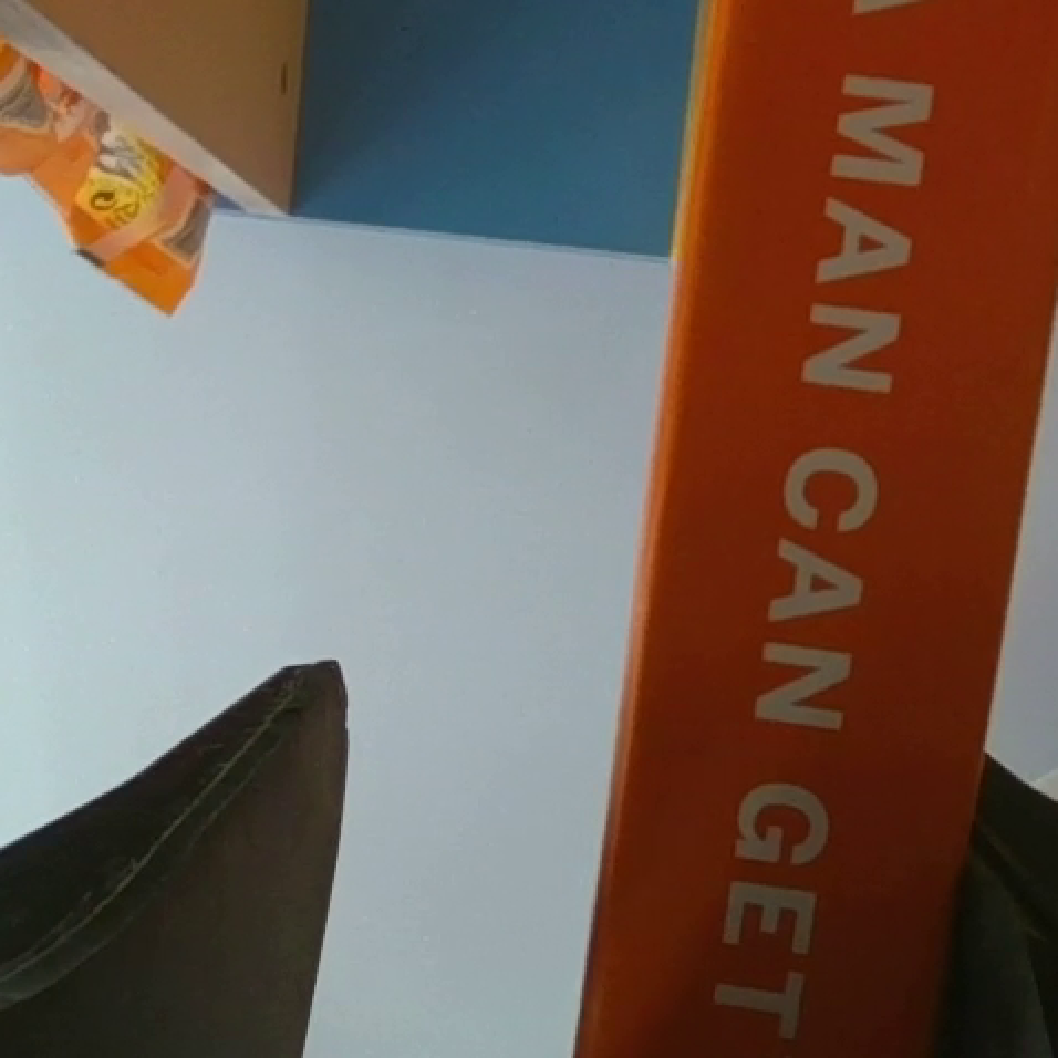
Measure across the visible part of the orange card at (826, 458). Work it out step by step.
True span ≈ 2.4 cm
Edges: (656, 438), (1030, 484)
Span in the image = √((1030 - 656)² + (484 - 438)²) = 377 px
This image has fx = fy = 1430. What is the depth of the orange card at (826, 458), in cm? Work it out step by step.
Depth = focal length · true span / span in the image = 1430 · 2.4 / 377 = 9.1 cm
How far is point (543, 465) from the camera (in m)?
0.59
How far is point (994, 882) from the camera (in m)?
0.09
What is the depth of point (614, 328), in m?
0.56
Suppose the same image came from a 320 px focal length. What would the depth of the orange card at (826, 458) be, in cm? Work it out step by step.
Depth = focal length · true span / span in the image = 320 · 2.4 / 377 = 2.0 cm
